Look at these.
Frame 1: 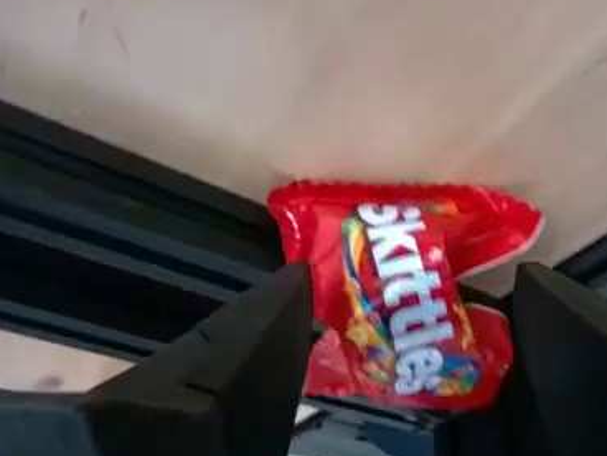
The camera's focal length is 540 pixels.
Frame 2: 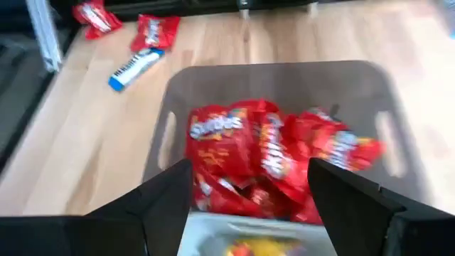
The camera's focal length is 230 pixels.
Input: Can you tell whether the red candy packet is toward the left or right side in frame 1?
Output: Right.
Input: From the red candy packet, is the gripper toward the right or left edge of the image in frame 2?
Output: Right.
